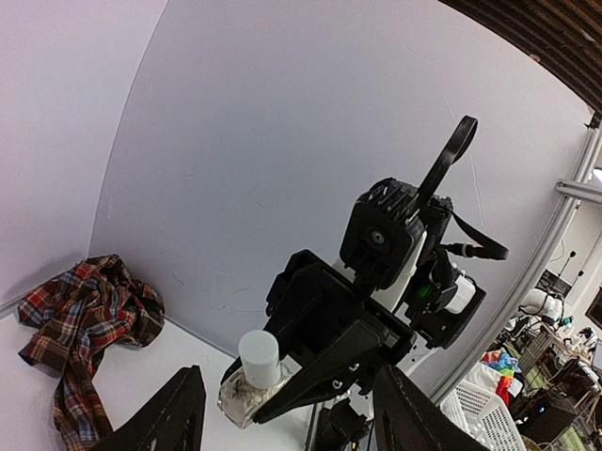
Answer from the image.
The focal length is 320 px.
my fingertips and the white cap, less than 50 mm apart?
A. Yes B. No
A. Yes
